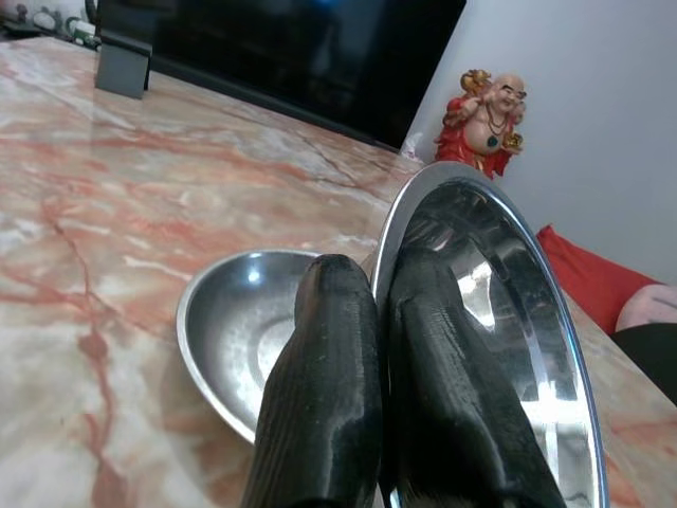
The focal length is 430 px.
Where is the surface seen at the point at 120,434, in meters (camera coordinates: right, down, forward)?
(-0.109, 0.088, 0.208)

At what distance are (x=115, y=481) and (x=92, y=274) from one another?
0.154 m

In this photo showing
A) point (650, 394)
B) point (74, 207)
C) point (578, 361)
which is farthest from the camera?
point (650, 394)

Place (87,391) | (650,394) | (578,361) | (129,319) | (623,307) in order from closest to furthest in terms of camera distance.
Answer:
(578,361), (87,391), (129,319), (650,394), (623,307)

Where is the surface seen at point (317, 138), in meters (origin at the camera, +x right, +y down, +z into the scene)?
(-0.051, -0.234, 0.866)

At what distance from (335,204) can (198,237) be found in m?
0.233

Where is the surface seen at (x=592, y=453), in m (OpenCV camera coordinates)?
(0.103, 0.082, 0.176)

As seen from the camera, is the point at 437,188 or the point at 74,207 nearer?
the point at 437,188

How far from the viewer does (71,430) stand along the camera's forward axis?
0.201 metres

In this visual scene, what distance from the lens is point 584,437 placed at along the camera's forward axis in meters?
0.180

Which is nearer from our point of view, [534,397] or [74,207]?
[534,397]

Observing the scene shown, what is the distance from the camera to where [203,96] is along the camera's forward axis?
0.818 meters

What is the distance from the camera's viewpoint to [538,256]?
0.182 m

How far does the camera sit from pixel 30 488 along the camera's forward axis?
6.94 inches

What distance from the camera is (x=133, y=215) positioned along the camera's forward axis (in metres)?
0.377

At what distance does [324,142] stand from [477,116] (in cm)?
88.4

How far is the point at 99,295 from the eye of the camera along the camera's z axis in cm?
28.0

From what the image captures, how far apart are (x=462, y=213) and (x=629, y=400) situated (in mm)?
395

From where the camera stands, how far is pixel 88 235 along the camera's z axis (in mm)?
330

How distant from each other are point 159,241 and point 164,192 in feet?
0.323

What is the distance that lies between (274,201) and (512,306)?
1.200 ft

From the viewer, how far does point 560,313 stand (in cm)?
19.0
